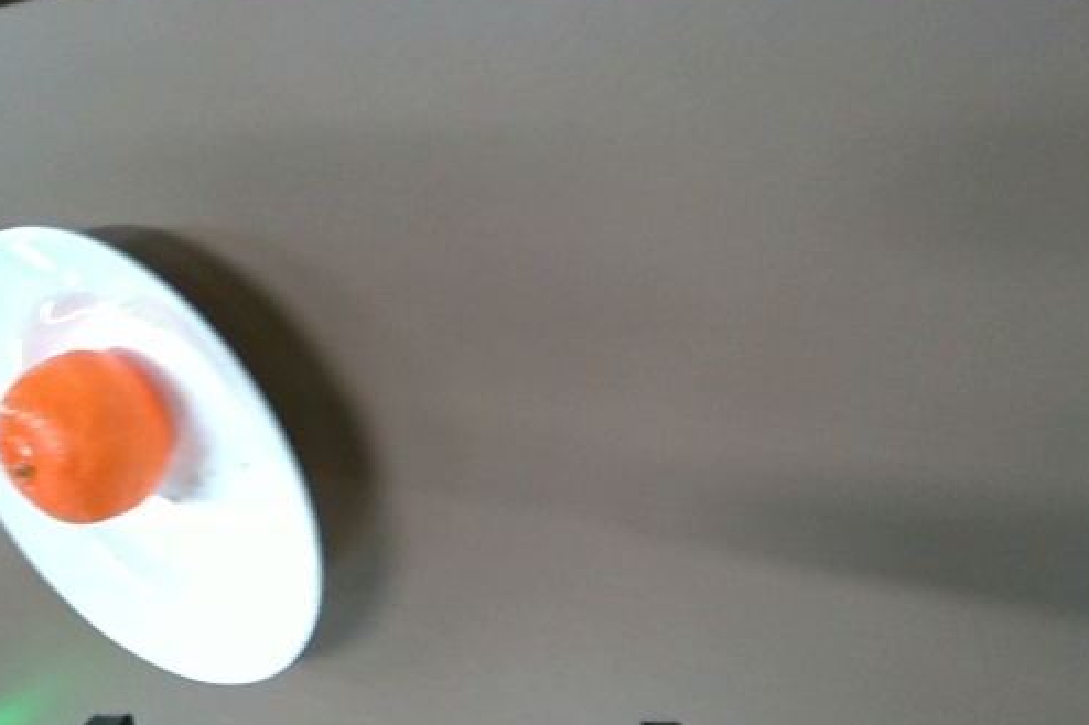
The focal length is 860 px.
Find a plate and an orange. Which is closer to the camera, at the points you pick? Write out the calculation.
Plate: at (203, 580), depth ≈ 38.9 cm
Orange: at (84, 437), depth ≈ 32.9 cm
Comparison: 32.9 < 38.9
Closer: orange
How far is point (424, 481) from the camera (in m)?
0.316
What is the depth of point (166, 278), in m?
0.339
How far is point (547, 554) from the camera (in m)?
0.302
